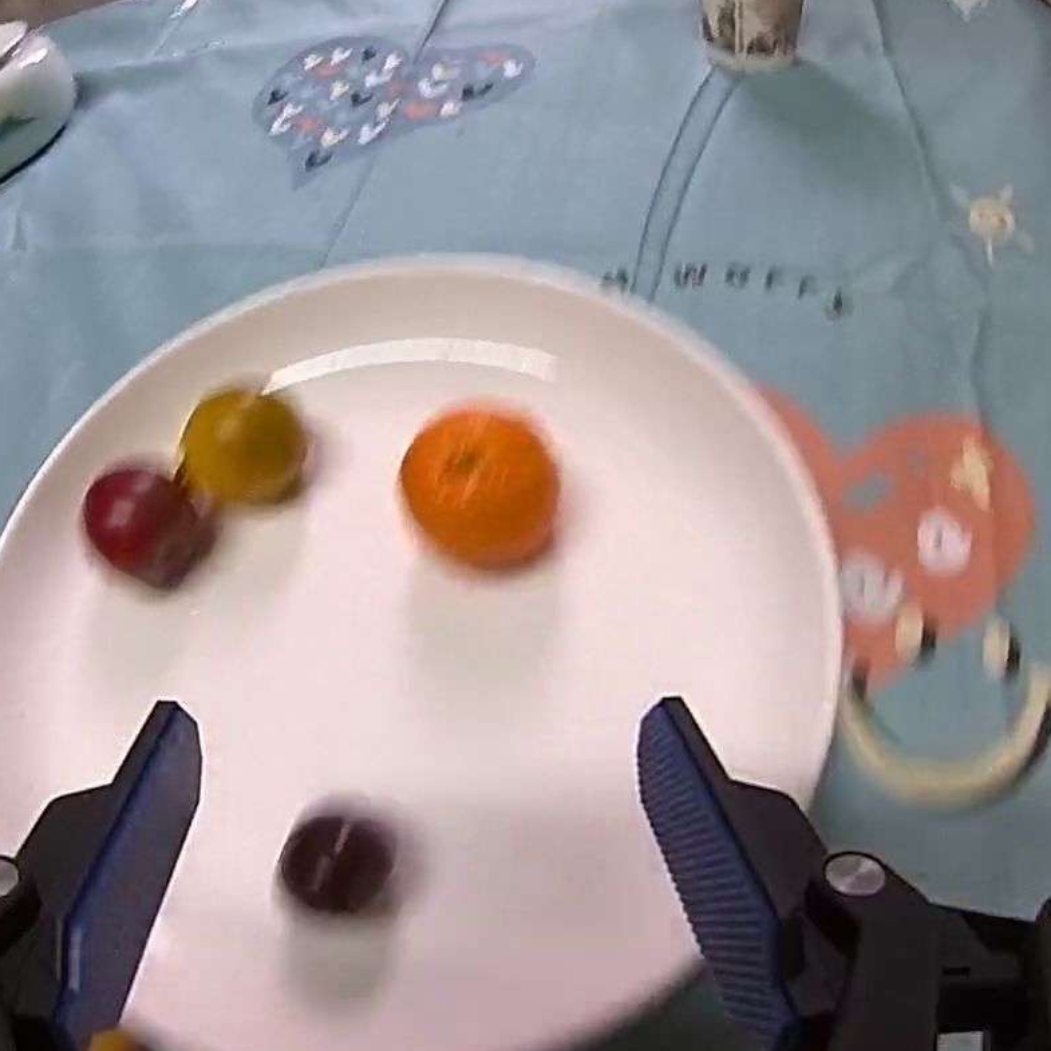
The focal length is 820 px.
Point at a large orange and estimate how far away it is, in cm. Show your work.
Pixel: (475, 479)
Opposite edges: (479, 406), (479, 567)
Size in pixels = 567 - 406 = 161 px
Physical size ~ 4.5 cm
Distance = focal length * physical size / size in pixels = 820 * 4.5 / 161 = 22.9 cm
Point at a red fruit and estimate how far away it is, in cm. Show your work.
Pixel: (149, 528)
Opposite edges: (98, 477), (189, 568)
Size in pixels = sqrt((189 - 98)**2 + (568 - 477)**2) = 129 px
Physical size ~ 4.1 cm
Distance = focal length * physical size / size in pixels = 820 * 4.1 / 129 = 26.1 cm
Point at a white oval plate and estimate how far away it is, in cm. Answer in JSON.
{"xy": [335, 660], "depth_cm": 24.0}
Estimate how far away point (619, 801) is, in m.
0.201
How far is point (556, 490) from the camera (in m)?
0.229
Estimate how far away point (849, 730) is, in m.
0.199
